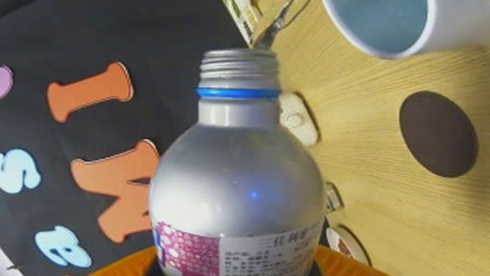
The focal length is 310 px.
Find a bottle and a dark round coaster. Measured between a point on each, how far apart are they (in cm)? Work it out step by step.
Bottle: at (238, 181), depth ~ 8.5 cm
Dark round coaster: at (433, 121), depth ~ 18.4 cm
Difference in the image plane ~ 15.1 cm
Depth difference = 18.4 - 8.5 = 9.9 cm
Distance = sqrt(difference in the image plane**2 + depth difference**2) = sqrt(15.1**2 + 9.9**2) = 18.1 cm
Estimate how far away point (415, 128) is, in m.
0.210
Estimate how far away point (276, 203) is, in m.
0.085
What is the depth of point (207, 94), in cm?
9.6
